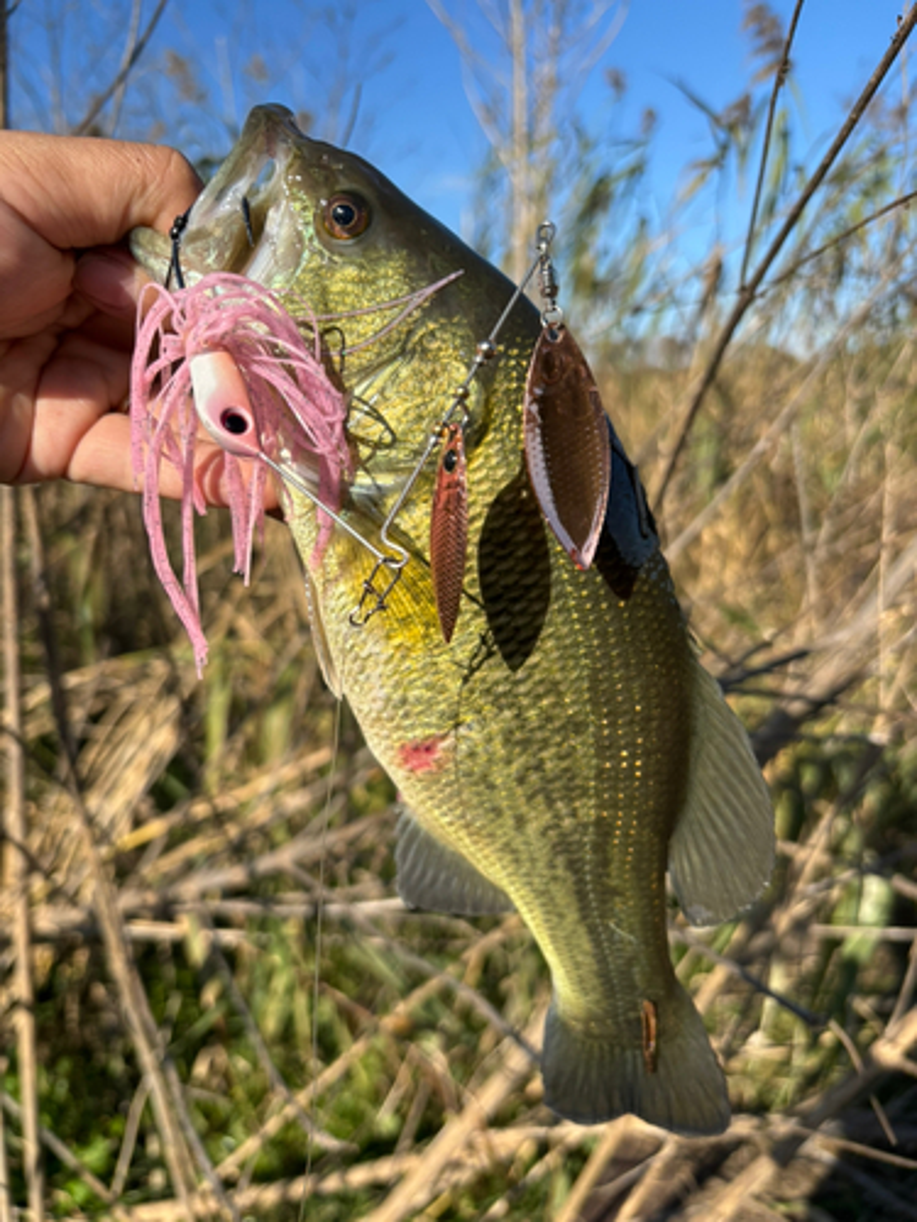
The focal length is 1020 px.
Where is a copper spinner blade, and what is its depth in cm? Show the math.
Position in the image: (568, 443)
Opposite edges: (553, 328), (583, 568)
Apparent size = √((583 - 553)² + (568 - 328)²) = 242 px
Actual size ≈ 6.0 cm
Depth = focal length × actual size / apparent size = 1020 × 6.0 / 242 = 25.3 cm
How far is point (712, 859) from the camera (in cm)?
34.2
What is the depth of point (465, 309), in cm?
30.1
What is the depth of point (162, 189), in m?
0.34
